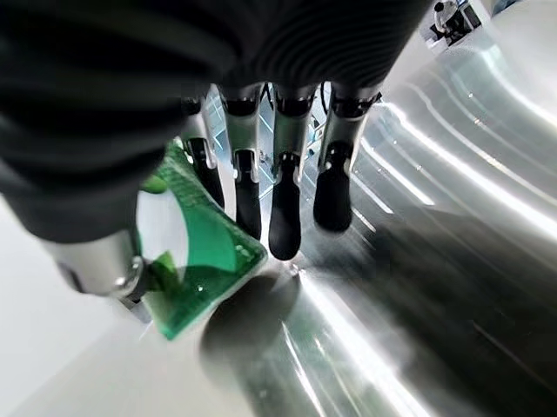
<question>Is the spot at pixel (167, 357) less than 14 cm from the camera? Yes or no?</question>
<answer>No</answer>
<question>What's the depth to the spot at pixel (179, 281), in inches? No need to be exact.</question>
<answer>4</answer>
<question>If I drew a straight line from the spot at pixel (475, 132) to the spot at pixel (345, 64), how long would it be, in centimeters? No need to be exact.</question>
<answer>20</answer>
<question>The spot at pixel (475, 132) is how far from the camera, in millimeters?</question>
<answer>214</answer>
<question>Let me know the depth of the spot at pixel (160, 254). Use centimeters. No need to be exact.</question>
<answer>12</answer>
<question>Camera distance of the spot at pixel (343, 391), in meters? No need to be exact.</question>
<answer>0.15</answer>
